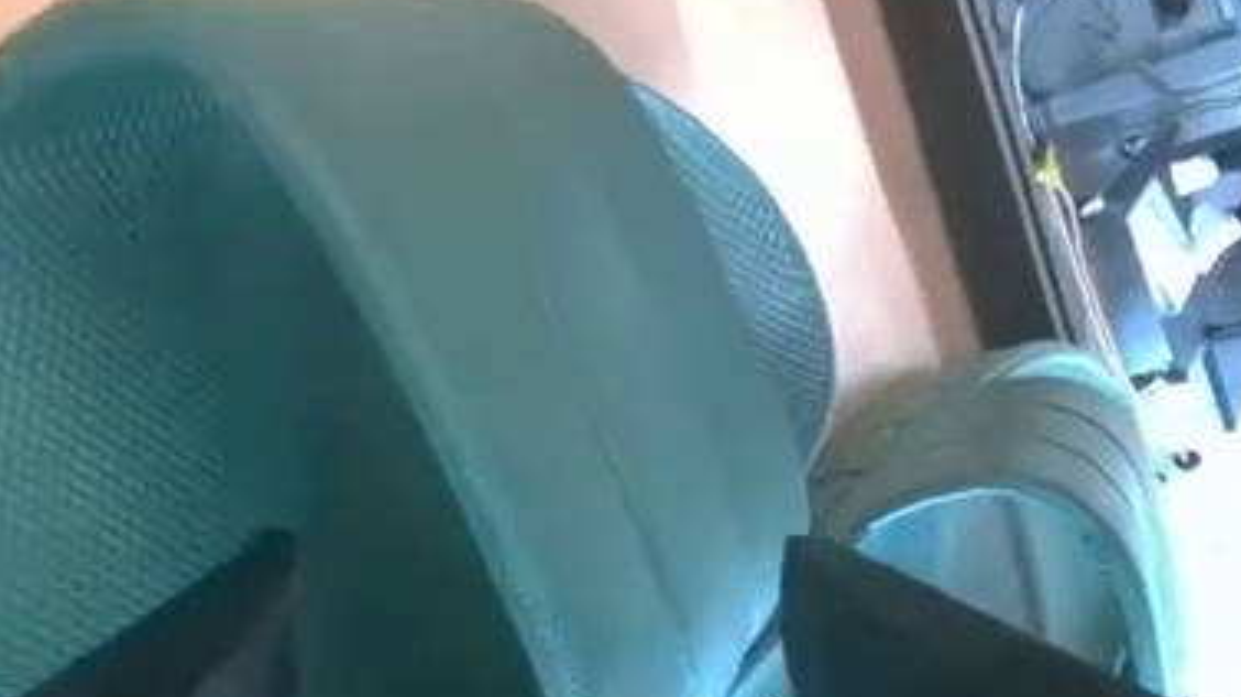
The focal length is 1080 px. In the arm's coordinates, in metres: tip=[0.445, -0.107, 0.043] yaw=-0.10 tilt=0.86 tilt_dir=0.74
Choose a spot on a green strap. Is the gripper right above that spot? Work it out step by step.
Green strap: at (500, 483)
Going straight down, the gripper lands at: (497, 606)
Error right in the picture ≈ -0.020 m
Error up in the picture ≈ 0.008 m
Picture right, in the arm's axes = (cos(yaw), sin(yaw)) = (cos(-0.10), sin(-0.10)) = (0.995, -0.100)
Picture up, in the arm's axes = (-sin(yaw), cos(yaw)) = (0.100, 0.995)
Move = error right × picture right + error up × picture up = -0.020 × (0.995, -0.100) + 0.008 × (0.100, 0.995) = (-0.019, 0.010) m
New position = tip + move = (0.445, -0.107) + (-0.019, 0.010) = (0.426, -0.097) m
Distance to move = √((-0.019)² + 0.010²) = 0.021 m
Lined up (within 0.02 m)? 0.021 ≥ 0.02, so no
